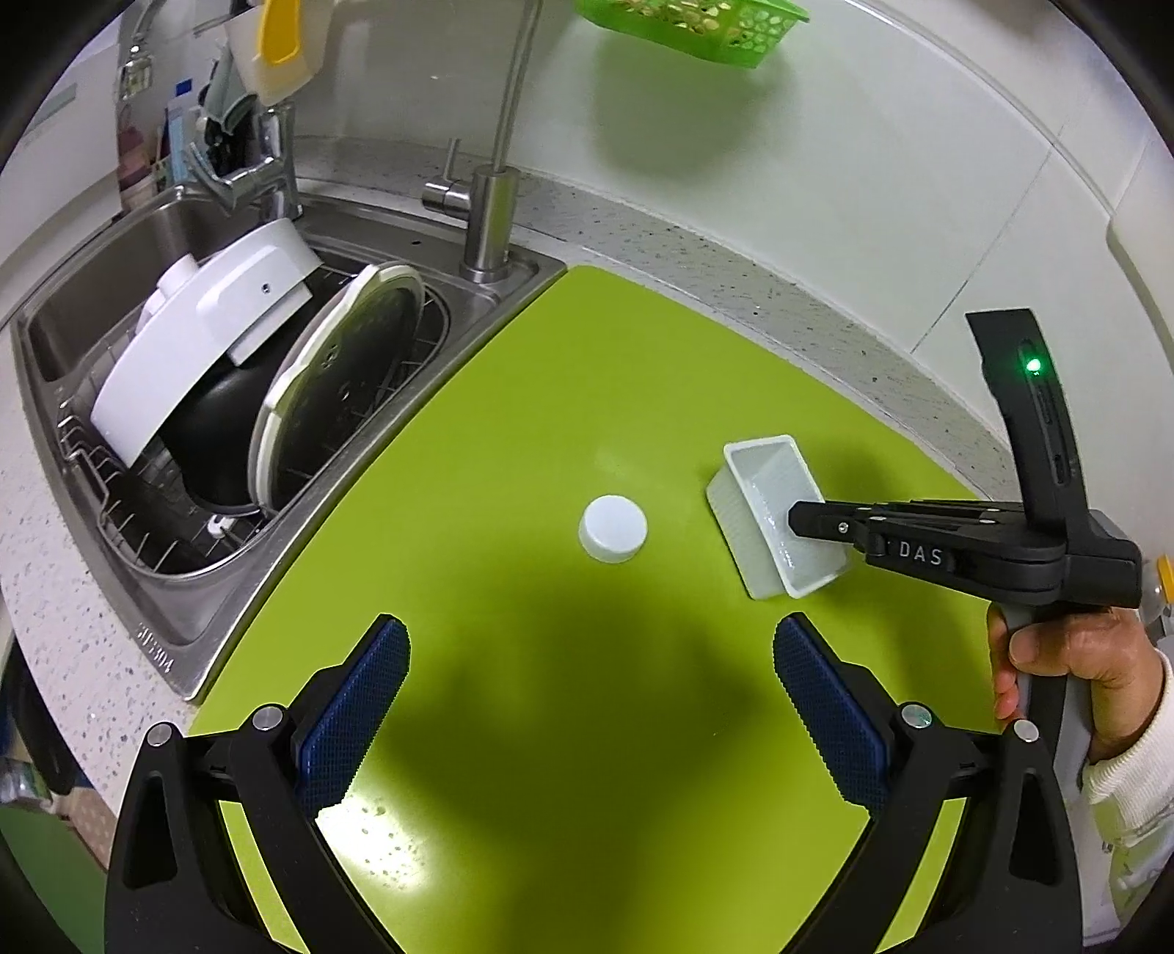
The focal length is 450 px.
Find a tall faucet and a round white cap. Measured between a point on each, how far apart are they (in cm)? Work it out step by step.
Tall faucet: at (486, 203), depth ≈ 26.5 cm
Round white cap: at (613, 528), depth ≈ 21.1 cm
Offset across the image ≈ 23.9 cm
Depth offset = 26.5 - 21.1 = 5.4 cm
Distance = √(offset across the image² + depth offset²) = √(23.9² + 5.4²) = 24.5 cm
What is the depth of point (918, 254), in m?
0.256
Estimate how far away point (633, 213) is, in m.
0.334
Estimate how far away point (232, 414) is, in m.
0.204
